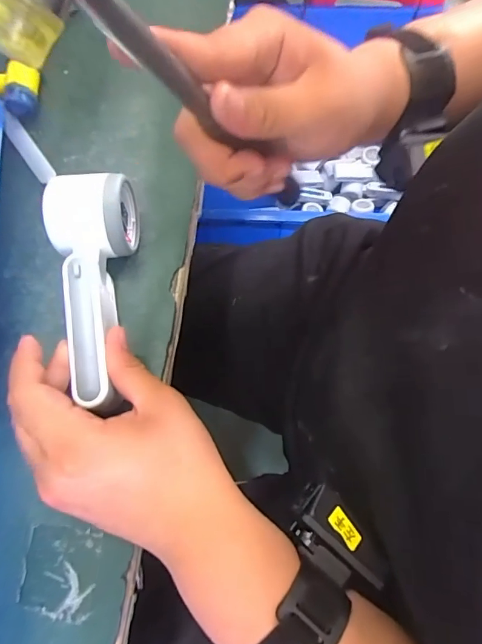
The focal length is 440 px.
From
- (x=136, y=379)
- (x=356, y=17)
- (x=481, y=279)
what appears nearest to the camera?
(x=481, y=279)

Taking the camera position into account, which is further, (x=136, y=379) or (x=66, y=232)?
(x=66, y=232)

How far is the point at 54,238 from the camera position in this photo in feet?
1.008

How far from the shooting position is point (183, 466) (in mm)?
233

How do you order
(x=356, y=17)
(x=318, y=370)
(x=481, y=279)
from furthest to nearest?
1. (x=356, y=17)
2. (x=318, y=370)
3. (x=481, y=279)

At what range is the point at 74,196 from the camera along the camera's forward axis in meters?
0.312

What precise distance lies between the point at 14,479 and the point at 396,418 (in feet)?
0.815

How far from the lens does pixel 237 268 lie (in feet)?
1.579

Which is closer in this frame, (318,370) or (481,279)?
(481,279)

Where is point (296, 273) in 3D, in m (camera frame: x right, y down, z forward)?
(0.059, -0.051, 0.470)

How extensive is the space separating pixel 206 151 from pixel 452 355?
168mm

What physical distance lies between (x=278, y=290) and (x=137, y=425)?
26.1 cm

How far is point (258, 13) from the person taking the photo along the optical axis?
222 mm

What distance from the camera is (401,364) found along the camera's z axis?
0.846 ft

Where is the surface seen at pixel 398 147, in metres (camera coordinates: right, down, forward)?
(0.101, -0.111, 0.280)

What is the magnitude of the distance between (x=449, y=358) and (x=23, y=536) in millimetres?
277

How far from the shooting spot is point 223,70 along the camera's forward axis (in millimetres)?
205

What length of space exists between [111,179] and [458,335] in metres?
0.247

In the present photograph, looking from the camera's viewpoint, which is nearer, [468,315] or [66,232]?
[468,315]

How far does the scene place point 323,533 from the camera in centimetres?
26.2

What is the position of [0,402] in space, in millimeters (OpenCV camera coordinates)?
(-167, 56, 306)

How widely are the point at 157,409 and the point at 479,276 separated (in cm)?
18.5

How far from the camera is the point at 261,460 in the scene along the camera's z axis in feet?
3.589
